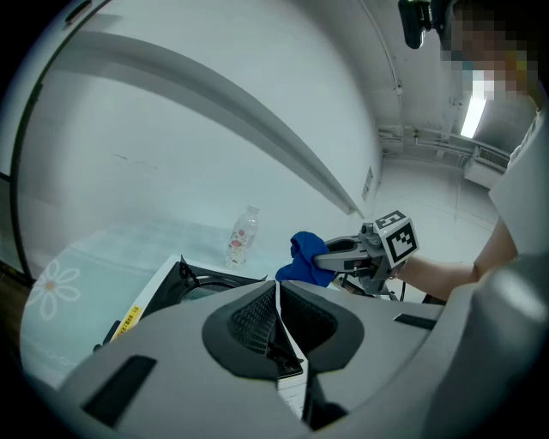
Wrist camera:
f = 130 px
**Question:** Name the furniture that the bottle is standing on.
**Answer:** a pale table

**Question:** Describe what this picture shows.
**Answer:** A fisheye view over a gripper shows a person using another gripper with black-and-white markers to hold something blue near a clear bottle, in a white-walled room.

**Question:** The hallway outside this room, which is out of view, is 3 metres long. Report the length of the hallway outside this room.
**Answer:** 3 metres

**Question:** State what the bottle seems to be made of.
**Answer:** clear plastic

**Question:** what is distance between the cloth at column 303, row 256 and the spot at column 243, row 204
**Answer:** 26.6 in

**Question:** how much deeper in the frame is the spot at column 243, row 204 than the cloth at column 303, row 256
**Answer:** 23.7 in

